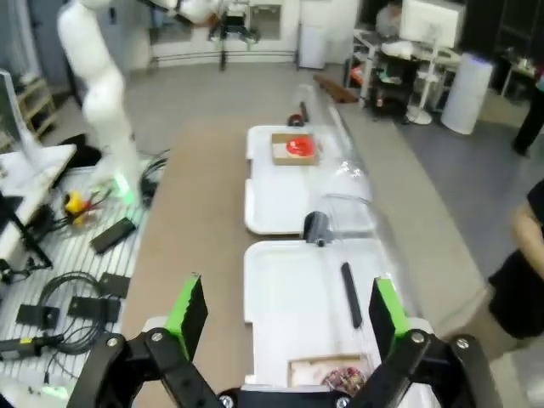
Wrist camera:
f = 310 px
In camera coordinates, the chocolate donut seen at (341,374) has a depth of 436 millimetres.
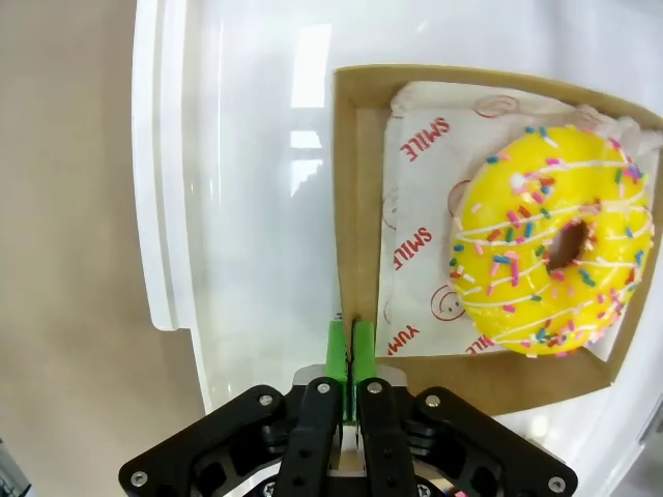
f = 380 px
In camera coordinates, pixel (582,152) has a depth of 110 millimetres.
